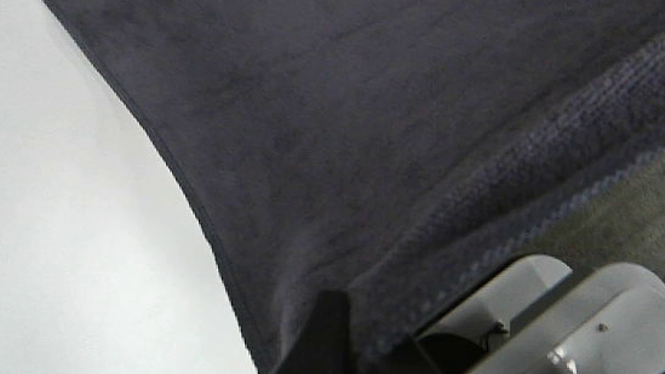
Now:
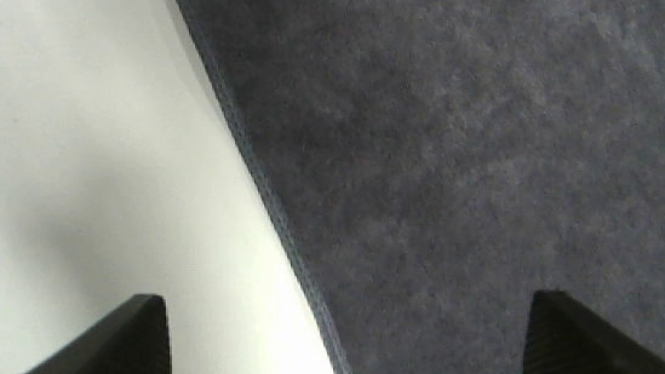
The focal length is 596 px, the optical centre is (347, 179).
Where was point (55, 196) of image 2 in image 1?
out of view
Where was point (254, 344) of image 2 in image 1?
[42, 55]
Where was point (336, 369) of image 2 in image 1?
[99, 70]
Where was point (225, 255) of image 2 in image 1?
[17, 4]
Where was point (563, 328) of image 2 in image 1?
on the gripper
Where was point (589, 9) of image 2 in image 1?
out of view
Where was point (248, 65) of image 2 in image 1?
out of view
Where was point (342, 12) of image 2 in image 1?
out of view
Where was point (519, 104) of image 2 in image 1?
out of view
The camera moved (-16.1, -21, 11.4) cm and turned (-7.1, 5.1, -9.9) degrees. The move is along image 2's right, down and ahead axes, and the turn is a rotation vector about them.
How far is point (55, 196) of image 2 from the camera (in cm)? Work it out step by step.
Same point in image 1: out of view, so can't triangulate
Estimated depth ≈ 19.6 cm
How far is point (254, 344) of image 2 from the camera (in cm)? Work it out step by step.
Same point in image 1: (42, 55)
Lens distortion: small
Corrected for the turn = (42, 55) rotated by (7.1, -5.1, 9.9) degrees = (-7, -94)
Shift in y = -94 − 344 = -438 px
Pixels from centre = -94 − 179 = -273 px
Depth = (focal length × move down − pixels from centre × move ahead) / shift = (596 × (-21) − (-273) × 11.4) / (-438) = (-12516 − (-3112.2)) / (-438) = -9403.8 / (-438) = 21.5 cm
